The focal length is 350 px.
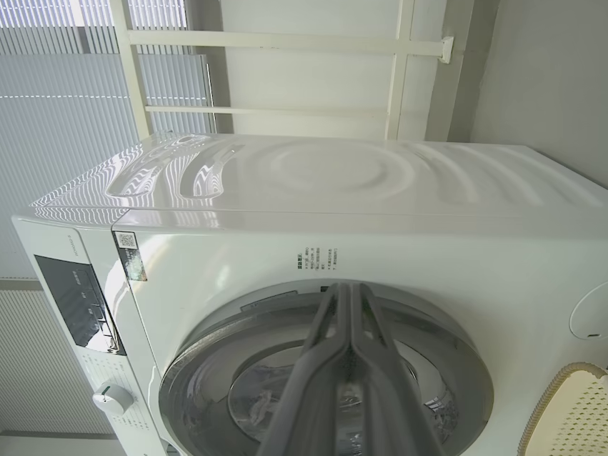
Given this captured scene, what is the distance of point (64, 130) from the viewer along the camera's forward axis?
4.055 ft

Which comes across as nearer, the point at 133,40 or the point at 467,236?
the point at 467,236

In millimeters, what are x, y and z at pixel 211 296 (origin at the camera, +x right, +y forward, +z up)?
(-107, 424, -82)

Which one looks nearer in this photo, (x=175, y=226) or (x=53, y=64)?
(x=175, y=226)

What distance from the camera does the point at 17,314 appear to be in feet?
5.197

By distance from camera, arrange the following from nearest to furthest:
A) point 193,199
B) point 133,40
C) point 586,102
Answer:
point 193,199, point 586,102, point 133,40

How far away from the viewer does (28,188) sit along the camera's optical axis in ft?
4.390

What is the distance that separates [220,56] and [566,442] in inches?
48.98

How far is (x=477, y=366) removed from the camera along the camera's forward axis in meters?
0.390

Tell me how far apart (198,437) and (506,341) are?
0.442 metres

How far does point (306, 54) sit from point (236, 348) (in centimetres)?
95.0

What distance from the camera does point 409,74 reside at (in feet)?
3.563

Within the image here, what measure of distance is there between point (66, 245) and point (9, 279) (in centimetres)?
147.6

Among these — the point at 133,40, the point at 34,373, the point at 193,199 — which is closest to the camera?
the point at 193,199

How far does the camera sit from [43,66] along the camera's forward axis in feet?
3.780

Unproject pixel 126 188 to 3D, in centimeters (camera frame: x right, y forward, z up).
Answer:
(-22.3, 46.6, 5.0)

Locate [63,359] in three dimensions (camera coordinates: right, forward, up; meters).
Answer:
(-1.112, 1.693, -0.615)

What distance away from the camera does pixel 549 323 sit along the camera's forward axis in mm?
411

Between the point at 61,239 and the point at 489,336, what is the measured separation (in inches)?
20.62

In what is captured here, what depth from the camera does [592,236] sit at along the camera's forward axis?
13.91 inches

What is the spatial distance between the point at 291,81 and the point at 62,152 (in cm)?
83.2

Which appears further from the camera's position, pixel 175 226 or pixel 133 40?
pixel 133 40

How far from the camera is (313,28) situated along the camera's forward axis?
3.472ft
